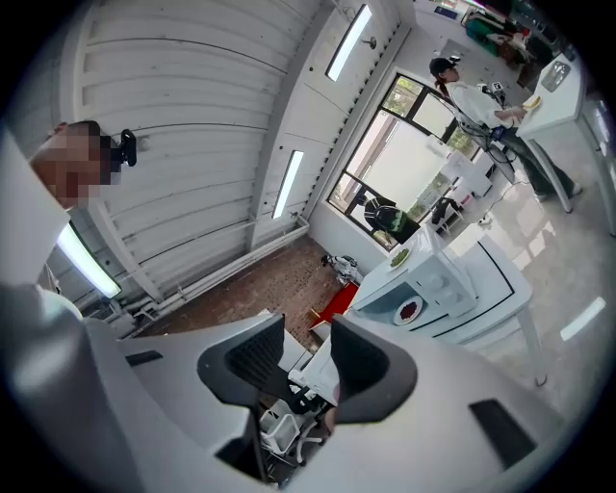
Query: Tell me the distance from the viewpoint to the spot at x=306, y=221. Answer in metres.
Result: approx. 4.19 m
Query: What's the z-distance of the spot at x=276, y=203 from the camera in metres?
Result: approx. 2.31 m
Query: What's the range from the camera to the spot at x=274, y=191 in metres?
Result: approx. 2.63 m
